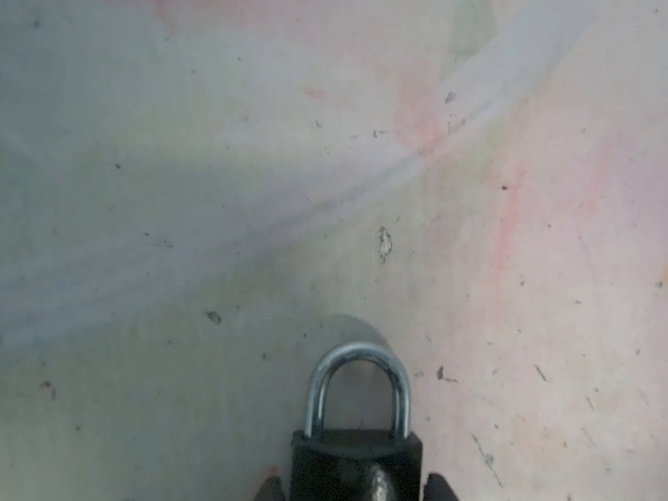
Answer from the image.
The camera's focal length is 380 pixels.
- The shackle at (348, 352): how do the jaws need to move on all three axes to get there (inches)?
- 0.0 inches right / 1.0 inches up / 0.8 inches forward
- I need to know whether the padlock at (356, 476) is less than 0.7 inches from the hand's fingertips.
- Yes
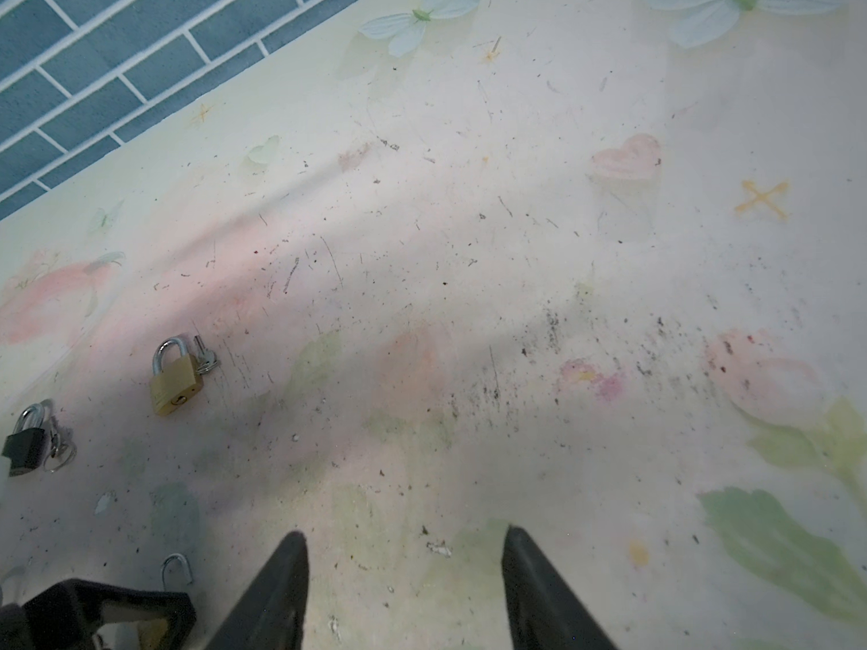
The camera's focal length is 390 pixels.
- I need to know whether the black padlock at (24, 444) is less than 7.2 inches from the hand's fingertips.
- No
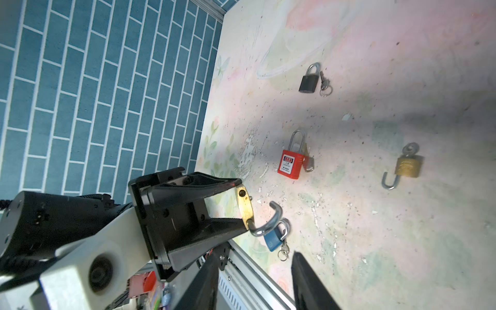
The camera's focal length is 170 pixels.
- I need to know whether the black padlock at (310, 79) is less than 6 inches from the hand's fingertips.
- No
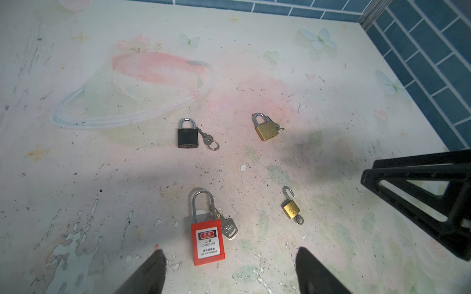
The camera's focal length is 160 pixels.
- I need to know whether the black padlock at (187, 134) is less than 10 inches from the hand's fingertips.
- Yes
